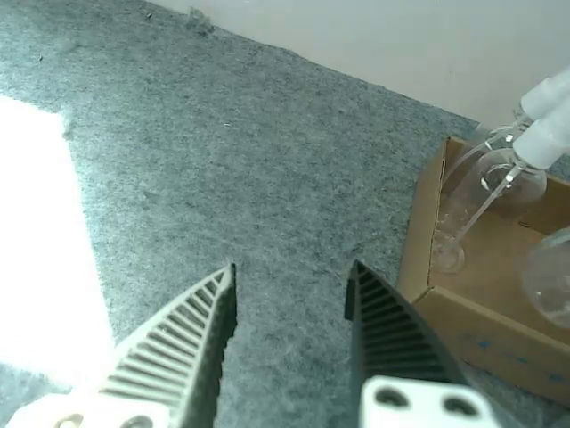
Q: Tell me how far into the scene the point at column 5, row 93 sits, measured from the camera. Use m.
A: 0.376 metres
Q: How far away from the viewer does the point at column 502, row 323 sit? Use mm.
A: 263 millimetres
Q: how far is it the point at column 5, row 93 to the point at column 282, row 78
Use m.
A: 0.279 metres
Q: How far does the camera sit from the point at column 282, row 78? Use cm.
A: 46.9 centimetres
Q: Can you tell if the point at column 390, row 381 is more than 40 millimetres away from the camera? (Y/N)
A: Y
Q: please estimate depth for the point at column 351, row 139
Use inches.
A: 16.9 inches
